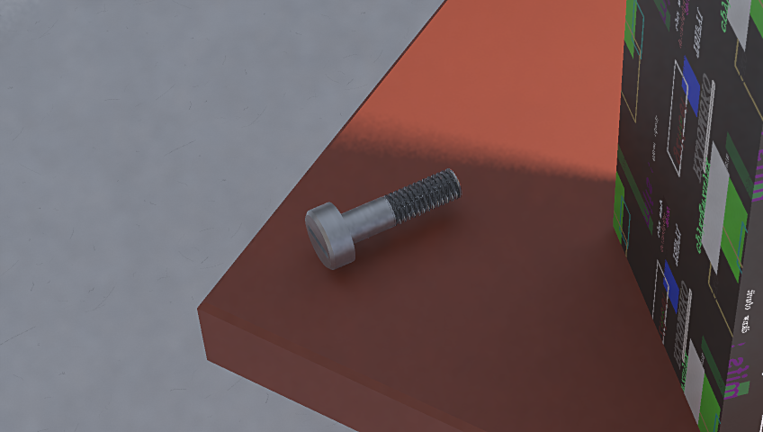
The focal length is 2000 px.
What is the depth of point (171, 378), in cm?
135.3
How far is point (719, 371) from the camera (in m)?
0.516
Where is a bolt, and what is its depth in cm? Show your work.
Pixel: (375, 216)
Endpoints: (312, 243), (458, 181)
Size in the image = sqrt((458 - 312)^2 + (243 - 181)^2) = 159 px
Real size: about 4.7 cm
Depth = focal length * real size / size in the image = 2000 * 4.7 / 159 = 59.1 cm
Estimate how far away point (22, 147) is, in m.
1.497
